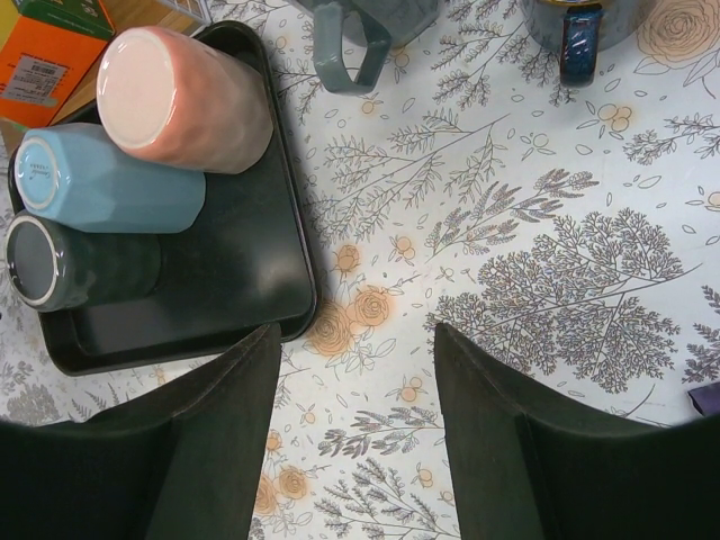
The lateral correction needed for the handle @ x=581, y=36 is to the right.
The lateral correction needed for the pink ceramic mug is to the left.
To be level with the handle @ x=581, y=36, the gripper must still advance 0.11 metres.
